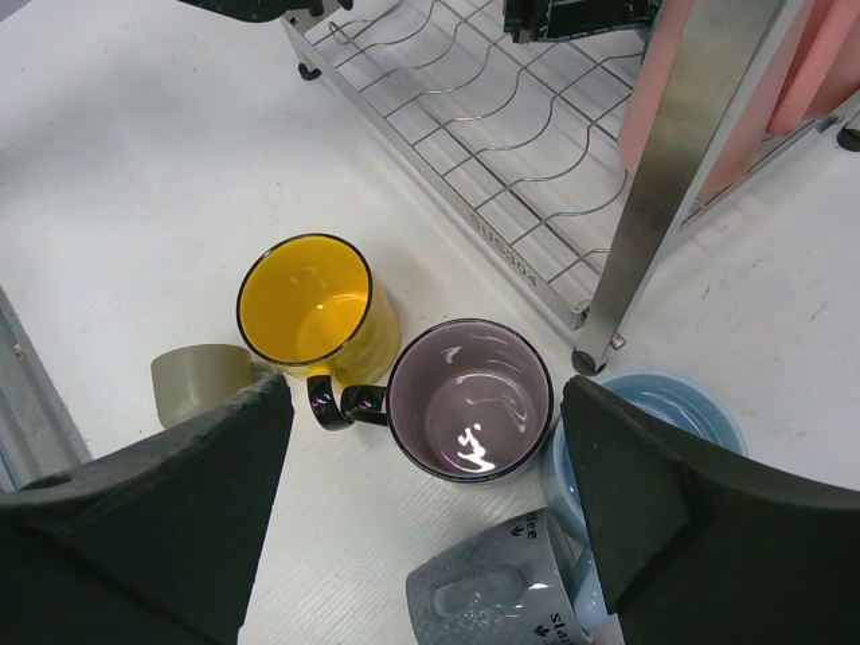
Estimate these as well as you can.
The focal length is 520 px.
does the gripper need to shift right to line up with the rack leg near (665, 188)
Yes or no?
yes
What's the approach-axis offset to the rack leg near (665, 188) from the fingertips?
The approach-axis offset between the TCP and the rack leg near (665, 188) is 6.2 centimetres.
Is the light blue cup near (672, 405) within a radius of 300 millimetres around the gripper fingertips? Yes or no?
yes
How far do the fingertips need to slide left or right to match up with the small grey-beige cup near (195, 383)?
The left/right gap between the gripper fingers and the small grey-beige cup near (195, 383) measures 15.5 centimetres to the left.
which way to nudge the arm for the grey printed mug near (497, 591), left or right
For alignment with the grey printed mug near (497, 591), the direction of travel is right.
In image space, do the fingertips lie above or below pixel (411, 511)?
The fingertips appear above pixel (411, 511) in the photo.
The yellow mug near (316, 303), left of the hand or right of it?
To center on the yellow mug near (316, 303), the arm must translate left.
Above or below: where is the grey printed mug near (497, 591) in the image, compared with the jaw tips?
In the image, the grey printed mug near (497, 591) is below the jaw tips.
